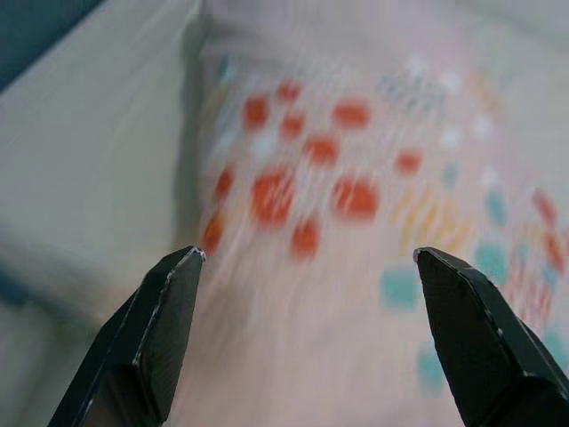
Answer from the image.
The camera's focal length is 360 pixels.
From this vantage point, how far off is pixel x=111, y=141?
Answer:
From the viewpoint of this photo, pixel x=111, y=141 is 46.1cm away.
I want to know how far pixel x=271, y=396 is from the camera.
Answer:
The estimated depth of pixel x=271, y=396 from the camera is 21.3cm.
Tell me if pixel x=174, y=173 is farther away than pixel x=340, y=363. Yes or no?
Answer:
yes
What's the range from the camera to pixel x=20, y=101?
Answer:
Seen from the camera, pixel x=20, y=101 lies at a depth of 47.7cm.
